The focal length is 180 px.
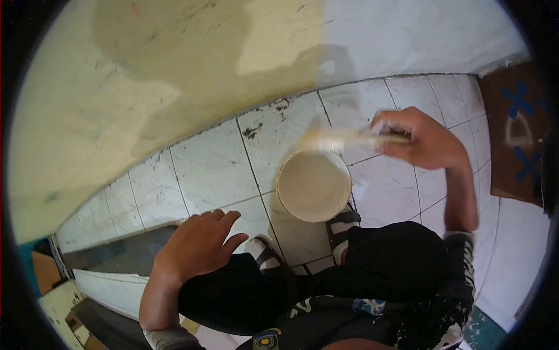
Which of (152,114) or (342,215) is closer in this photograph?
(152,114)

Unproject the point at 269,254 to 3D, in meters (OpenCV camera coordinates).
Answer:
(-0.048, 0.279, 0.584)

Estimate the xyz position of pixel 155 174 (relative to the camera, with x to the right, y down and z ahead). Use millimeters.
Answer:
(-544, 3, 623)

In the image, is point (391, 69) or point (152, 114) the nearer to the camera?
point (152, 114)

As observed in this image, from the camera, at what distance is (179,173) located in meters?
0.61

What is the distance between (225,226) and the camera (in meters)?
0.26

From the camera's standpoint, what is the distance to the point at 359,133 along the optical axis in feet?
0.78

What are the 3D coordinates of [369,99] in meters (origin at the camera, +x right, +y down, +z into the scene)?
(0.328, -0.286, 0.586)

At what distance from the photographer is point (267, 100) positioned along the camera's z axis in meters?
0.57

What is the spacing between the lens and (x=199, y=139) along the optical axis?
1.982ft

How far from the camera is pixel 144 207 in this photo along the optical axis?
2.087 ft

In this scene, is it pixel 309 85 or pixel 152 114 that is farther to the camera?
pixel 309 85

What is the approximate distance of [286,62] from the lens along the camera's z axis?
35.0 cm

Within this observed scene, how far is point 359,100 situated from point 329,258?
59.2 centimetres

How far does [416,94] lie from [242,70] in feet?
2.47

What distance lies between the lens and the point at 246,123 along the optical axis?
59.8cm

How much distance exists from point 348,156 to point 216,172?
0.47 metres

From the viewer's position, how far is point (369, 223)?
591 mm

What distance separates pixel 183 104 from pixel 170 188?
0.40 meters

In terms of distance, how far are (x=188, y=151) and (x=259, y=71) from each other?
41.4 centimetres

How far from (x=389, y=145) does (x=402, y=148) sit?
0.066ft
